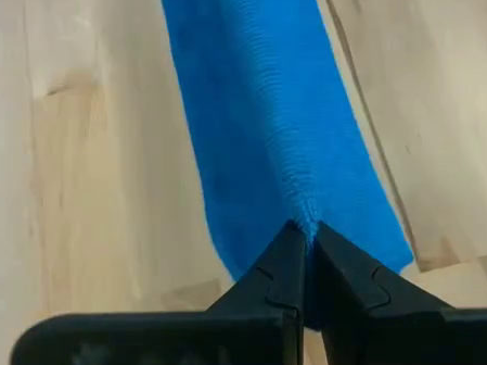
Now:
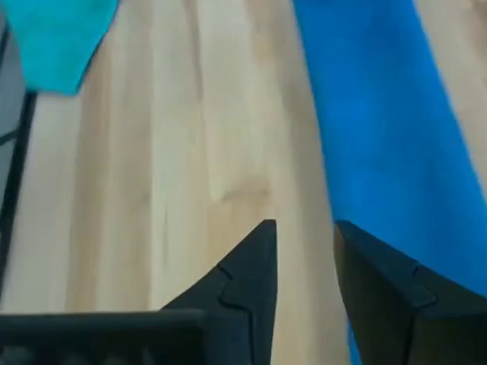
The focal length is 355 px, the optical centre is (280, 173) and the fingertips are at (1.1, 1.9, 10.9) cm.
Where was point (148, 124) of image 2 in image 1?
out of view
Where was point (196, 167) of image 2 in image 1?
[17, 62]
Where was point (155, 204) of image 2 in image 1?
out of view
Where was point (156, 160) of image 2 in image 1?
out of view
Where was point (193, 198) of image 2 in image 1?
[14, 96]
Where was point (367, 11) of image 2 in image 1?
out of view
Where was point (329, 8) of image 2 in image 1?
out of view
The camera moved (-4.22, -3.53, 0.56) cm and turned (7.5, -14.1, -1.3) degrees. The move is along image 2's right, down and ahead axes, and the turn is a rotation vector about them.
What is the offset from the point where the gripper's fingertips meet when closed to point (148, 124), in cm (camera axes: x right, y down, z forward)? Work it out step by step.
Match in image 1: out of view, so can't triangulate
Estimated depth: about 27.6 cm
Right of the camera = (x - centre x) * depth / focal length = (148 - 280) * 27.6 / 355 = -10.3 cm
Down from the camera = (y - centre y) * depth / focal length = (124 - 173) * 27.6 / 355 = -3.8 cm
From the fingertips = (right, down, depth) - fingertips = (-10.3, -3.8, 27.6) - (1.1, 1.9, 10.9) = (-11.4, -5.7, 16.7) cm
Is that point where the fingertips would close? no
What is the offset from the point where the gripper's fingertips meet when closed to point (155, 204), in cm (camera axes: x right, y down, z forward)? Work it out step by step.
Match in image 1: out of view, so can't triangulate
Estimated depth: about 24.5 cm
Right of the camera = (x - centre x) * depth / focal length = (155 - 280) * 24.5 / 355 = -8.6 cm
Down from the camera = (y - centre y) * depth / focal length = (204 - 173) * 24.5 / 355 = 2.1 cm
From the fingertips = (right, down, depth) - fingertips = (-8.6, 2.1, 24.5) - (1.1, 1.9, 10.9) = (-9.7, 0.2, 13.6) cm
Is that point where the fingertips would close? no
